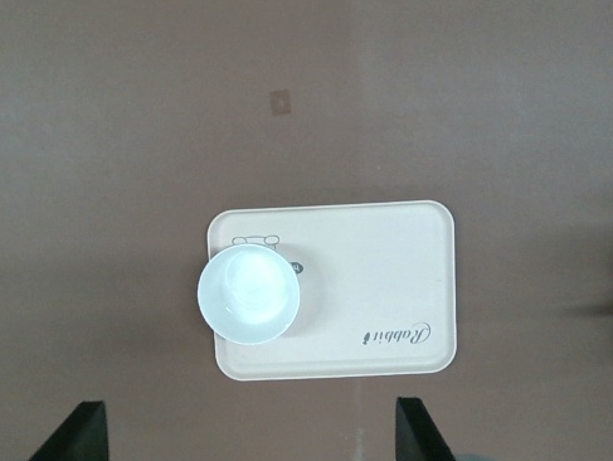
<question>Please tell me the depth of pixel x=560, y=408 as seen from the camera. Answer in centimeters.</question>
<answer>Roughly 64.5 cm.</answer>
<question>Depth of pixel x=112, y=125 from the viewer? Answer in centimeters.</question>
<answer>Roughly 59.6 cm.</answer>
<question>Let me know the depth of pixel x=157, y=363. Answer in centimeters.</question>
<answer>Roughly 63.0 cm.</answer>
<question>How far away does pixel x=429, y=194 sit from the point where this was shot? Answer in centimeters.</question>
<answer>Roughly 61.3 cm.</answer>
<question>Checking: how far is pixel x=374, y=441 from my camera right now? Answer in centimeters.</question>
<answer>Roughly 64.6 cm.</answer>
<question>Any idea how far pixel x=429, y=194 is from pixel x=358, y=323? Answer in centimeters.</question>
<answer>Roughly 18.5 cm.</answer>
